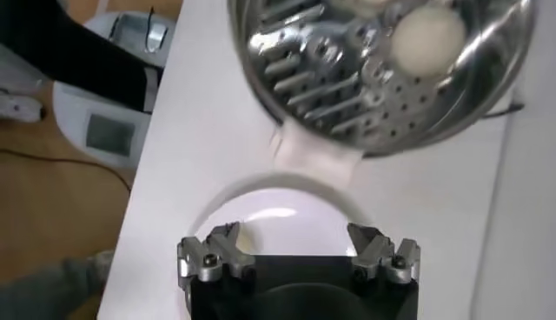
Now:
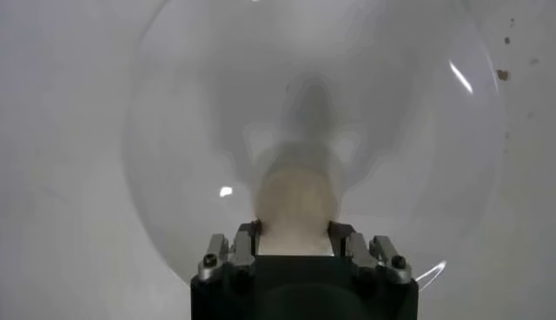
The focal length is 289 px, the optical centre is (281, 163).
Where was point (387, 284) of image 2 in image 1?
on the gripper
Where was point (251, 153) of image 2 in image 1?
hidden
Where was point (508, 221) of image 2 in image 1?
out of view
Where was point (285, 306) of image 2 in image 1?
on the gripper
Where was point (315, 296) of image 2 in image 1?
on the gripper
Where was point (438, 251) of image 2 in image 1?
out of view
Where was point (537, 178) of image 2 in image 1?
out of view
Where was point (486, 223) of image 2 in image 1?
out of view
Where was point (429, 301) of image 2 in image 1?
out of view
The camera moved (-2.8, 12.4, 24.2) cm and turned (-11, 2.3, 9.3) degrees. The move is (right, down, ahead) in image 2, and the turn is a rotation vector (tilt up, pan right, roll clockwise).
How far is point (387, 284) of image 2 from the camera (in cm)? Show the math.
Same point in image 1: it moves with the camera, so can't triangulate
Depth by eye ≈ 14.4 cm
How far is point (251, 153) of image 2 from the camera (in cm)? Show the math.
Same point in image 1: hidden, so can't triangulate
Depth by eye ≈ 25.3 cm
